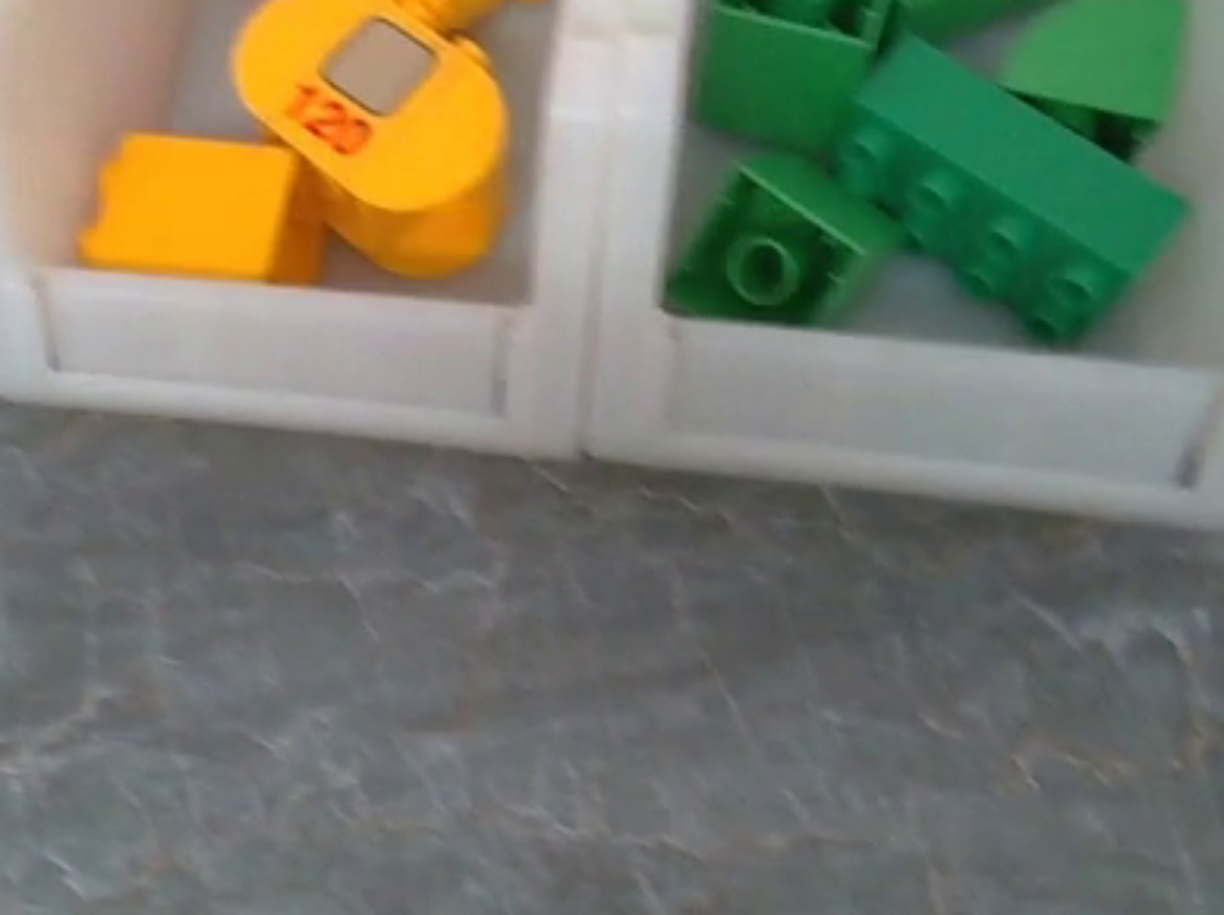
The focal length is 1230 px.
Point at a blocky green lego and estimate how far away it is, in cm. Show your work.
Position in the image: (1043, 224)
Opposite edges: (854, 111), (1130, 280)
Size in pixels = √((1130 − 854)² + (280 − 111)²) = 324 px
Real size ≈ 6.1 cm
Distance = focal length × real size / size in pixels = 1230 × 6.1 / 324 = 23.2 cm
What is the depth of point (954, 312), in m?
0.26
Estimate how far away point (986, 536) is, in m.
0.25
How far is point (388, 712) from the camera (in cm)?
25.2
